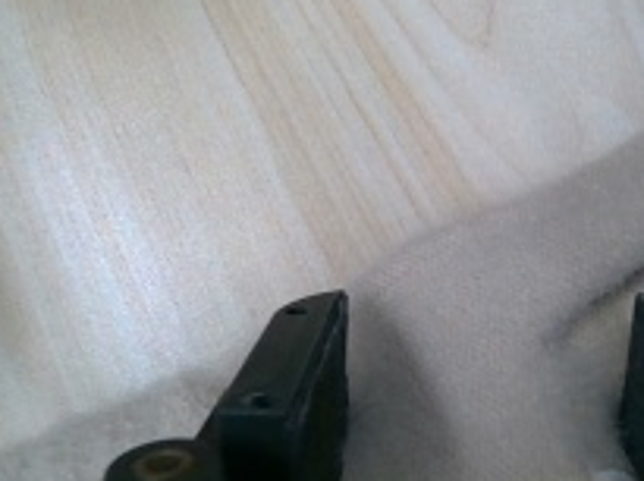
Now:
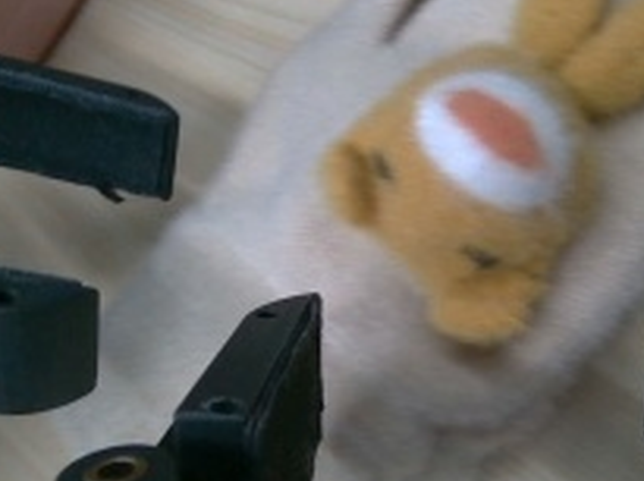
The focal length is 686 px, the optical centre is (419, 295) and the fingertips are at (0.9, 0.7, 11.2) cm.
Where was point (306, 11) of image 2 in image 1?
[458, 75]
